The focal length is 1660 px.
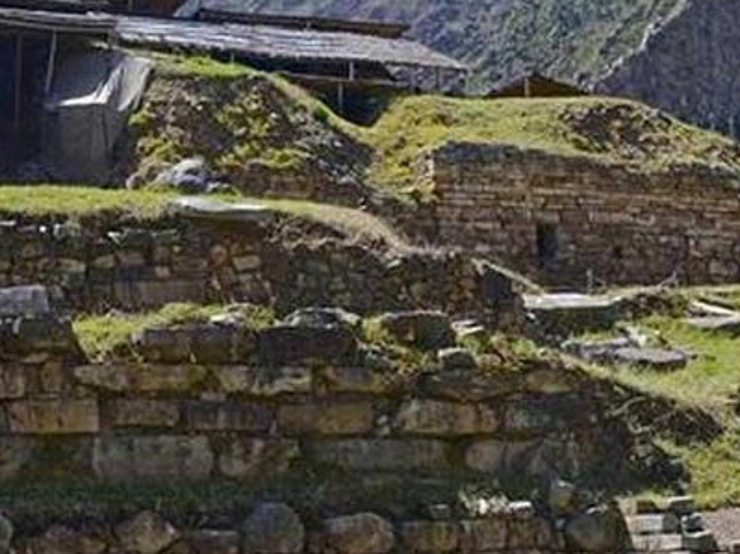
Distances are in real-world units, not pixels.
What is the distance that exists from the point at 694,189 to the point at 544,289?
5.82m

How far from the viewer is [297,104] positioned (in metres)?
33.4

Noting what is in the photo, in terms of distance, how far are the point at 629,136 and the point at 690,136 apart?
1.86 metres

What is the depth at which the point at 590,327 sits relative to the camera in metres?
24.8

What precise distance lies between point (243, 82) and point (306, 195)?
3421 mm

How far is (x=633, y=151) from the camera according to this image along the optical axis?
36.1 meters

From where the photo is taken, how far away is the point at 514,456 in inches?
570

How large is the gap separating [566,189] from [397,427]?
67.9 feet

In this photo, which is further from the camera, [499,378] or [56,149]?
[56,149]

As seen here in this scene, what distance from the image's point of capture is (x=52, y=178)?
31072 mm

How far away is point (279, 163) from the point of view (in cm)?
3103

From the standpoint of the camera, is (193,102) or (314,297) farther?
(193,102)

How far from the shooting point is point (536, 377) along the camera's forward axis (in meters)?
14.8

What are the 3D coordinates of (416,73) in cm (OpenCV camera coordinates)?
(116, -511, 4146)

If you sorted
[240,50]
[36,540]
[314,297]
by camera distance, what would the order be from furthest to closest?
[240,50] → [314,297] → [36,540]

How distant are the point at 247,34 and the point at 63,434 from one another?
27.0 m

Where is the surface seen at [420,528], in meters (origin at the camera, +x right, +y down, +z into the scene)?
(0.40, 2.02, 13.42)

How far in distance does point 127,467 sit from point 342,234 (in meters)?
6.18

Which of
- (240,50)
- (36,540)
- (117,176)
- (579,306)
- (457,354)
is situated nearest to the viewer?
(36,540)

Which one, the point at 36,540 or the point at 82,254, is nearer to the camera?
the point at 36,540

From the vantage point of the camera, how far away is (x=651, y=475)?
601 inches

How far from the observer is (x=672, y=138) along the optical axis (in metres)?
37.2

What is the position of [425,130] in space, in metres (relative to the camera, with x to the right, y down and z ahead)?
(1.18, -3.10, 35.00)
